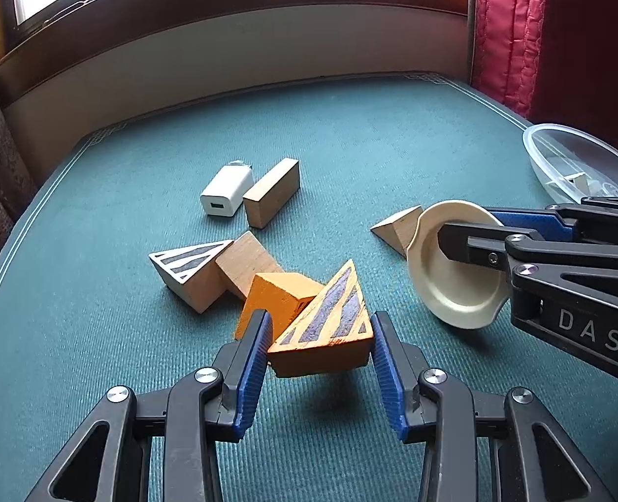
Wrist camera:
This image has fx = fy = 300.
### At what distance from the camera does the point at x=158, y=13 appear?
0.355 m

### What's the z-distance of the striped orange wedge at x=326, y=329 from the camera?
0.112 m

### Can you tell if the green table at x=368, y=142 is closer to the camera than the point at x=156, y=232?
no

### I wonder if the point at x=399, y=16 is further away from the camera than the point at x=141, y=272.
yes

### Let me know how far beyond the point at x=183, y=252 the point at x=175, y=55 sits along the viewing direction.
0.254 m

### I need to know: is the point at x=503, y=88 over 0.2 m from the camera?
yes

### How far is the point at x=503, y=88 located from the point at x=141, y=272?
0.577 m

